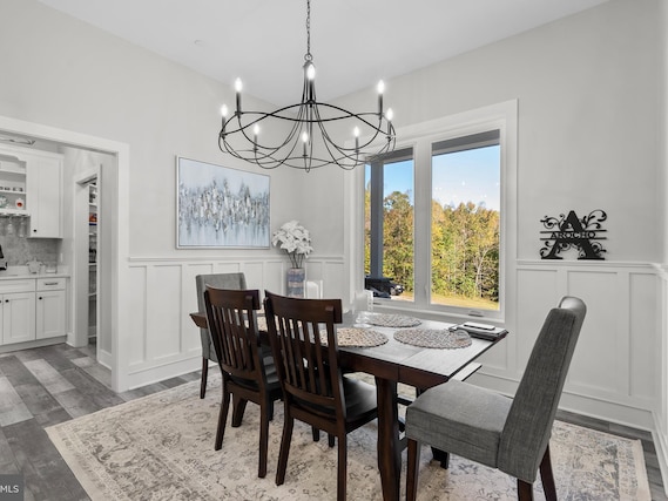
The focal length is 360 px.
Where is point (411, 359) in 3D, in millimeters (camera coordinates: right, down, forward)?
(341, 484, 1628)

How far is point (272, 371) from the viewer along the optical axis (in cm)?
218

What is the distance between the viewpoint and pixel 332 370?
1599mm

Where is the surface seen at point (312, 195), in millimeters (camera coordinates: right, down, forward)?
(-274, -696, 4574)

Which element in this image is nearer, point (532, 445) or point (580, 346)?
point (532, 445)

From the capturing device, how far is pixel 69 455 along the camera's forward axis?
204cm

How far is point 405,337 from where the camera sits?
200 centimetres

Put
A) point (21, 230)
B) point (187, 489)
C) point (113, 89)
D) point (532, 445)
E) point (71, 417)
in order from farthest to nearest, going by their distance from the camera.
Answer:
point (21, 230)
point (113, 89)
point (71, 417)
point (187, 489)
point (532, 445)

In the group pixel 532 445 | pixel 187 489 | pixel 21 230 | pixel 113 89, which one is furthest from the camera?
pixel 21 230

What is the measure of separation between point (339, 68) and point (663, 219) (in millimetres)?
2869

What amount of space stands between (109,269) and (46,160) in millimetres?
2372

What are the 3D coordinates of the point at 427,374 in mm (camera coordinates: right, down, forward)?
(377, 503, 1485)

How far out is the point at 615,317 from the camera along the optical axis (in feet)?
8.82

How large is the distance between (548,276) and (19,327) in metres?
5.62

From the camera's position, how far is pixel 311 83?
1959 millimetres

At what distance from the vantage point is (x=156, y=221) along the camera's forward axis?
3338 mm

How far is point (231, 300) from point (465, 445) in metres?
1.23

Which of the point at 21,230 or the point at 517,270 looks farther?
the point at 21,230

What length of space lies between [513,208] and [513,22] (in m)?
1.47

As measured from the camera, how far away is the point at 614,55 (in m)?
2.70

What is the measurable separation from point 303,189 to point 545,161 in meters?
2.71

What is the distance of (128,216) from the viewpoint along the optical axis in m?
3.12

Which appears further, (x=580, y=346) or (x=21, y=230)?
(x=21, y=230)
